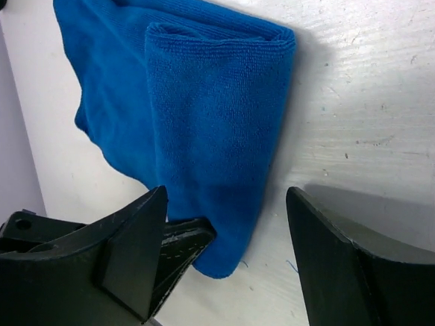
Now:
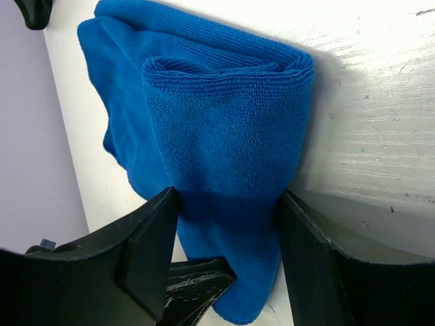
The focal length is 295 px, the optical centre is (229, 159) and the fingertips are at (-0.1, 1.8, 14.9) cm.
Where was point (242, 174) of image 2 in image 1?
[232, 131]
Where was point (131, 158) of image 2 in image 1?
[107, 134]
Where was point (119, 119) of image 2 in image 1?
[94, 95]
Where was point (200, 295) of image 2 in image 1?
[182, 252]
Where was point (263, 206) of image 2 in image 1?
[248, 162]
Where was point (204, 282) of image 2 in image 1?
[187, 238]
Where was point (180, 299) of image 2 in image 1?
[165, 256]
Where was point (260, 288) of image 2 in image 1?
[238, 242]
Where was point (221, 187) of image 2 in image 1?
[211, 144]
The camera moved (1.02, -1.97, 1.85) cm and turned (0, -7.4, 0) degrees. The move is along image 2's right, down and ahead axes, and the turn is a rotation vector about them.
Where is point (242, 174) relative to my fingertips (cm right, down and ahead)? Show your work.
Match in image 1: (232, 131)
Lens distortion: small
With the camera's turn undone = (232, 131) rotated by (0, 7.4, 0) degrees = (270, 131)
Shift in y = 131 - 174 = -43 px
Pixels from centre = 131 - 159 = -28 px
Depth = (focal length * move down - pixels from centre * move ahead) / shift = (295 * (-1.97) - (-28) * 1.85) / (-43) = (-581.15 - (-51.8)) / (-43) = -529.35 / (-43) = 12.3 cm
Right of the camera = (x - centre x) * depth / focal length = (242 - 229) * 12.3 / 295 = 0.5 cm
Down from the camera = (y - centre y) * depth / focal length = (174 - 159) * 12.3 / 295 = 0.6 cm
From the fingertips = (right, down, depth) - fingertips = (0.5, 0.6, 12.3) - (-0.1, 1.8, 14.9) = (0.6, -1.2, -2.6) cm
Is that point where the fingertips would close? no
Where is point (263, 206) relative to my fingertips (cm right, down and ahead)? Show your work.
Match in image 1: (248, 162)
Lens distortion: small
With the camera's turn undone = (248, 162) rotated by (0, 7.4, 0) degrees = (287, 162)
Shift in y = 162 - 206 = -44 px
Pixels from centre = 162 - 159 = 3 px
Depth = (focal length * move down - pixels from centre * move ahead) / shift = (295 * (-1.97) - 3 * 1.85) / (-44) = (-581.15 - 5.55) / (-44) = -586.7 / (-44) = 13.3 cm
Right of the camera = (x - centre x) * depth / focal length = (263 - 229) * 13.3 / 295 = 1.5 cm
Down from the camera = (y - centre y) * depth / focal length = (206 - 159) * 13.3 / 295 = 2.1 cm
From the fingertips = (right, down, depth) - fingertips = (1.5, 2.1, 13.3) - (-0.1, 1.8, 14.9) = (1.6, 0.3, -1.6) cm
Is that point where the fingertips would close? maybe
